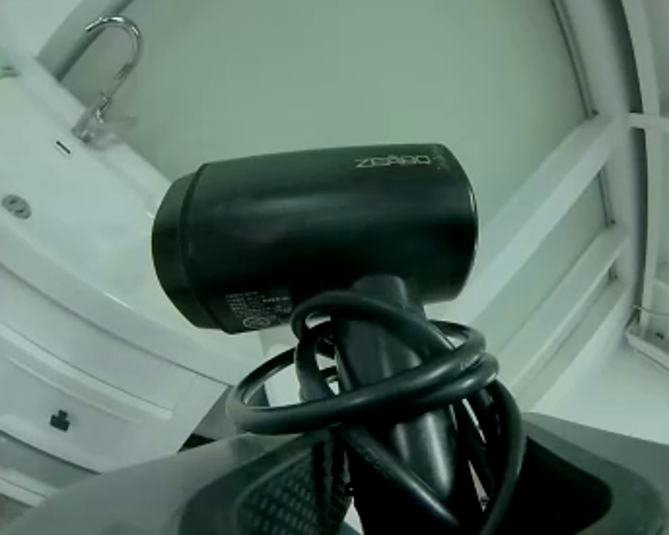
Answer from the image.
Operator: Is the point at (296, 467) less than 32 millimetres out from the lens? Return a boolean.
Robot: false
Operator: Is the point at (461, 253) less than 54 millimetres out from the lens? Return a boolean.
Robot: false
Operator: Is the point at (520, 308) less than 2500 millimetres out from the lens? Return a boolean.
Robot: true
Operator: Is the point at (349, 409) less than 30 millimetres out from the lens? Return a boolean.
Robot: false
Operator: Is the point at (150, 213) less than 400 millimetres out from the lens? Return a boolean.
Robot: false
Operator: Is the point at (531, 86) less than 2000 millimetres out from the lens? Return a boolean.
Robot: true
